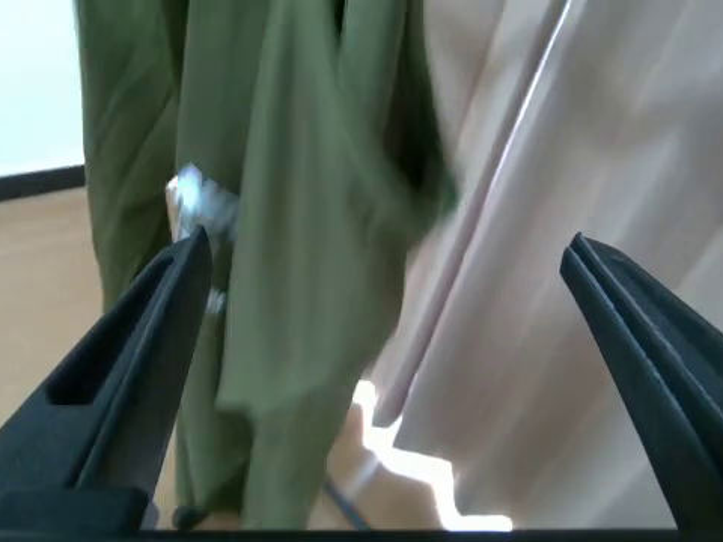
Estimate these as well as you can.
Q: Estimate the distance between the camera and the point at (398, 456).
A: 0.975 m
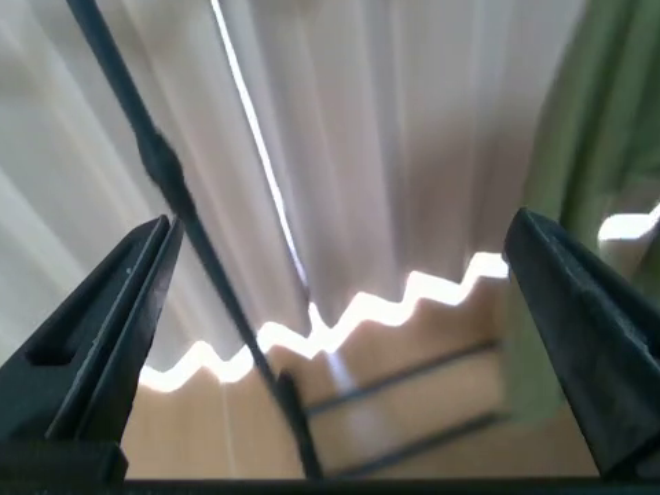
Q: Estimate the distance between the camera and the point at (201, 420).
A: 0.997 m
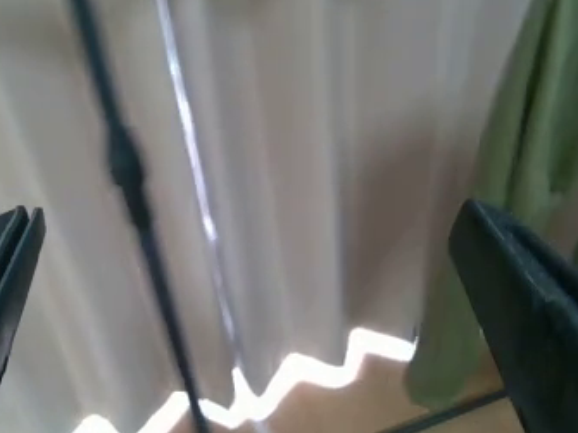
Q: Estimate the distance between the camera and the point at (12, 426).
A: 0.903 m
